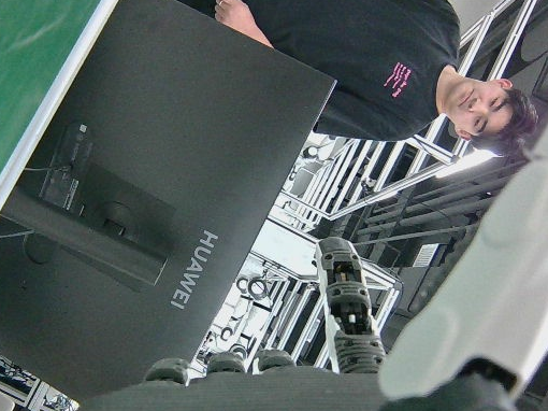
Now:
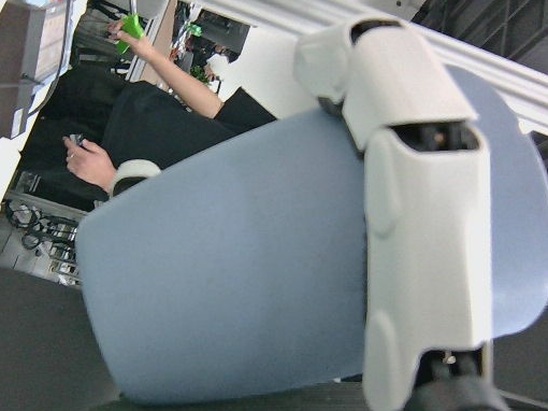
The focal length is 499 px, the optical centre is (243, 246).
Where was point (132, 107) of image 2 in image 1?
out of view
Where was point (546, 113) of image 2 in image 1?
out of view
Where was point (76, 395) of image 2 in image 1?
[252, 152]
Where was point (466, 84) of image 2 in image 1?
out of view
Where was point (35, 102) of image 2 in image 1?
out of view
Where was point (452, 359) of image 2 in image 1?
on the gripper
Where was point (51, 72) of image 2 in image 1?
out of view
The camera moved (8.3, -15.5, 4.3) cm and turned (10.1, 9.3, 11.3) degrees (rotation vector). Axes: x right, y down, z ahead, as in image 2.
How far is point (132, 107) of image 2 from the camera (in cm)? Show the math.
In image 1: out of view, so can't triangulate
Depth by eye ~ 151.1 cm
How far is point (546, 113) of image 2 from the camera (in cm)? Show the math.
In image 1: out of view, so can't triangulate
Depth by eye ~ 68.9 cm
